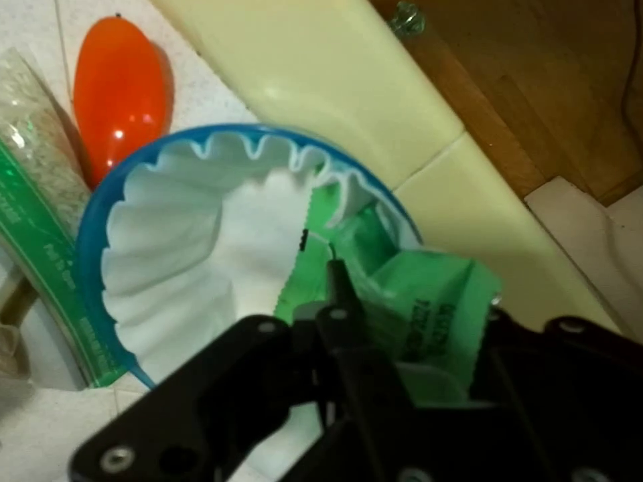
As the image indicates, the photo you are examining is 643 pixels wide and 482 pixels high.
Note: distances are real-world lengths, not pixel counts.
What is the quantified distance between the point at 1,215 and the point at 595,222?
94.5cm

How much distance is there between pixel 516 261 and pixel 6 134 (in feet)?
0.626

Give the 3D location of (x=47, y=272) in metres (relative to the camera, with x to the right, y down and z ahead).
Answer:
(-0.094, 0.011, 0.163)

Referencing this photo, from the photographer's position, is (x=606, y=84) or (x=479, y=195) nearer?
(x=479, y=195)

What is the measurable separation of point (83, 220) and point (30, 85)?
56 mm

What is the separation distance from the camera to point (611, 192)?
3.533 ft

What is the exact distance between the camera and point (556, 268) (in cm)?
19.6

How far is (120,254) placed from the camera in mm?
158

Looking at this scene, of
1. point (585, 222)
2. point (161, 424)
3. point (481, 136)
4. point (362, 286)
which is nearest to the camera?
point (161, 424)

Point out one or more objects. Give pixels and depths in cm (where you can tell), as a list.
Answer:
- green packet (396, 271)
- grained wooden floor (498, 100): 100.7 cm
- blue bowl (90, 268): 16.7 cm

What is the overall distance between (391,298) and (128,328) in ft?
0.312

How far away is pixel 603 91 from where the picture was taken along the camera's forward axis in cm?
99.1

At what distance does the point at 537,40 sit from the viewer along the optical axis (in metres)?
0.957

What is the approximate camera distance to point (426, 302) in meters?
0.126

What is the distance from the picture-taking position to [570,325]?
4.89 inches

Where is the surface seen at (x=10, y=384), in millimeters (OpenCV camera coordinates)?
(-165, 77, 252)

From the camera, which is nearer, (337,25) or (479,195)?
(337,25)

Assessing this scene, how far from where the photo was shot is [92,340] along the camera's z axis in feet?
0.573
